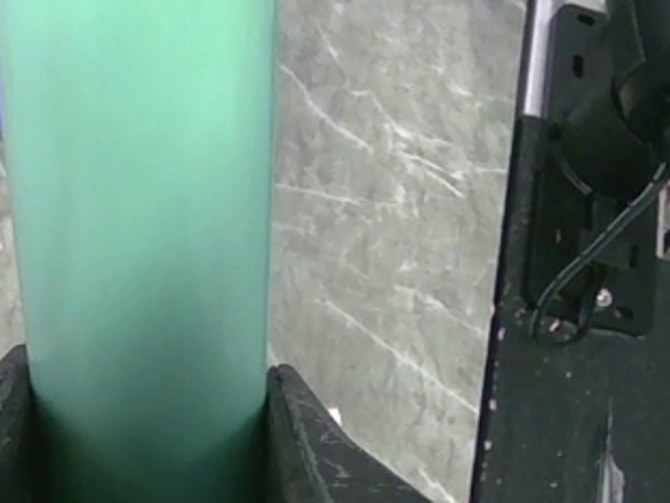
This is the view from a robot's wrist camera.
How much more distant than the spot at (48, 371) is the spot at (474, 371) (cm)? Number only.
36.5
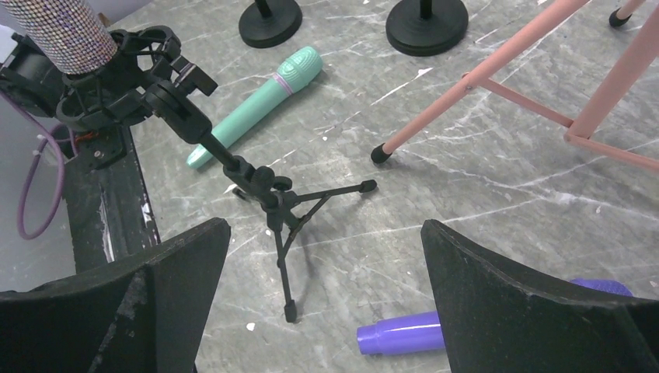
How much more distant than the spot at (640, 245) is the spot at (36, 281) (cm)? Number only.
13.3
